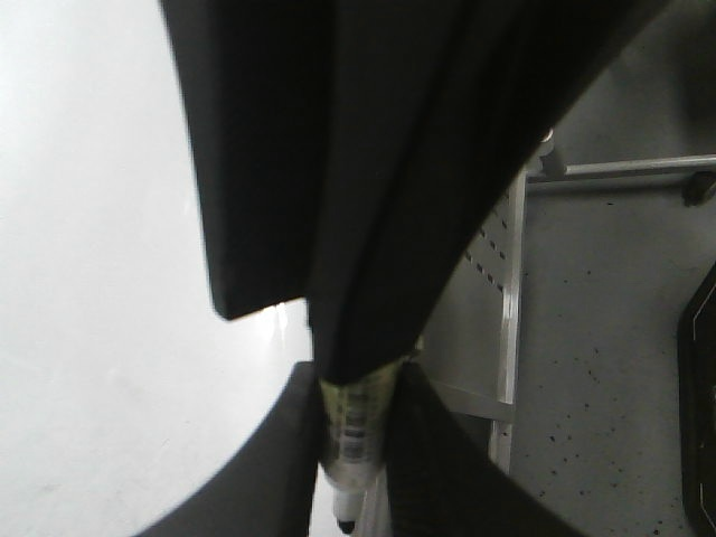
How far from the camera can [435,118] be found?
6.2 centimetres

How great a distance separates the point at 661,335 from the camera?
2.972 feet

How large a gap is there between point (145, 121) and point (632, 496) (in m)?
0.885

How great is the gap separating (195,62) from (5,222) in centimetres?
21.2

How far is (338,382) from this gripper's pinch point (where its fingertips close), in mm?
32

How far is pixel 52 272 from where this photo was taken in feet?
0.752

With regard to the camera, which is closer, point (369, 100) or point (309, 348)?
point (369, 100)

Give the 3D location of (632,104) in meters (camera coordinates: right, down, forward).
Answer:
(0.549, -0.284, 1.117)

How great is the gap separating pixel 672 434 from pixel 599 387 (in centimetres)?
11.8

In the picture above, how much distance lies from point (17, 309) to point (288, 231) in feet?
0.649

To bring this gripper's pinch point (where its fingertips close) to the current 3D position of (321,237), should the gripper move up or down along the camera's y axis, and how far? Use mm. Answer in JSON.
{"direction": "up", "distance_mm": 34}

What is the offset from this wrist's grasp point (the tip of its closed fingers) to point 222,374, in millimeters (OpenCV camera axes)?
(-59, 23, 125)

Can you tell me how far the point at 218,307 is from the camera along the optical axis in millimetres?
83

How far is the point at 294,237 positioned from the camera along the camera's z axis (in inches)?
2.95

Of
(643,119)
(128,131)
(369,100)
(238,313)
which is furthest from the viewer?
(643,119)

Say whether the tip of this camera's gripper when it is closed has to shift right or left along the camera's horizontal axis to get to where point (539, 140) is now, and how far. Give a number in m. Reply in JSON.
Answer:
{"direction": "right", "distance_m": 0.021}

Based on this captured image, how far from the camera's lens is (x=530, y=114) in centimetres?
6.1

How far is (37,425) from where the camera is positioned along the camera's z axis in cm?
21.7

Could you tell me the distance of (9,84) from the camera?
0.783ft

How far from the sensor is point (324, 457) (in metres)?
0.103

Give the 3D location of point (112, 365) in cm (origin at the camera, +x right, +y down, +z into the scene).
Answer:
(-10.1, 4.9, 22.9)

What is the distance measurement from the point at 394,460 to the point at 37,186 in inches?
8.08

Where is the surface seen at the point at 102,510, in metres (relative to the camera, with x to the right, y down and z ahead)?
(-0.100, 0.103, 0.218)

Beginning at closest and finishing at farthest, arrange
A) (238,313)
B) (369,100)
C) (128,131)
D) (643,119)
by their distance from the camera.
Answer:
(369,100), (238,313), (128,131), (643,119)

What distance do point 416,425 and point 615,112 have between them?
119.0cm

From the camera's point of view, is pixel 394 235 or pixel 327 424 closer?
pixel 394 235

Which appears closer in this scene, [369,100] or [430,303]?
[369,100]
